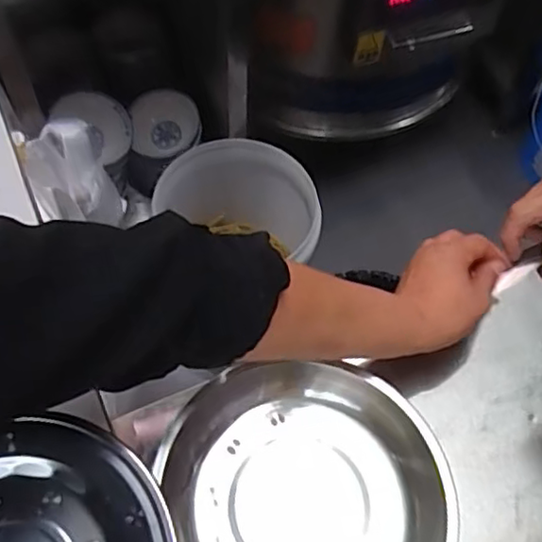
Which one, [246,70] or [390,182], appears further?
[390,182]

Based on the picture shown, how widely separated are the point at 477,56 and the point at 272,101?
0.660 m

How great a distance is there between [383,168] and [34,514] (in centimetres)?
176.6

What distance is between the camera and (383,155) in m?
1.978

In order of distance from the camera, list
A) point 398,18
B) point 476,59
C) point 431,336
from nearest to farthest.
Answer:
point 431,336 < point 398,18 < point 476,59

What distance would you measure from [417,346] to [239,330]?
172mm

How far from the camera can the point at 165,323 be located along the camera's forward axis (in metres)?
0.333

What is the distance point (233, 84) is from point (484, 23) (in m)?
0.513

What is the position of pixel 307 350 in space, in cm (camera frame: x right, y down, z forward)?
(2.4, 5.4, 43.6)

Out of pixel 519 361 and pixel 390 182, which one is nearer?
pixel 519 361

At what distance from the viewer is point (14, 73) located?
36.25 inches

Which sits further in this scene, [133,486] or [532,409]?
[532,409]

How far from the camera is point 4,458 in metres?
0.373

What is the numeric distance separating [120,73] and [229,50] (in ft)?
0.841

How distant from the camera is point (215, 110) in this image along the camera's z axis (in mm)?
1427

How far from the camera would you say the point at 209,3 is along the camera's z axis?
44.73 inches

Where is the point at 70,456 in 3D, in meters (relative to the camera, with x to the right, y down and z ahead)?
(-0.118, 0.109, 0.374)

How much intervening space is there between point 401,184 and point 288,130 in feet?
2.231

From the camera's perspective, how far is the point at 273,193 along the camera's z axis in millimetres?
1206

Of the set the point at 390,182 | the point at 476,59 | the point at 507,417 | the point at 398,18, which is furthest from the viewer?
the point at 390,182

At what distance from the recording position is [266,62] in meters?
1.279

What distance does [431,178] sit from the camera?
2003mm

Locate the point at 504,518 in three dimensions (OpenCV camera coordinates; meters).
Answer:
(0.180, 0.191, 0.507)
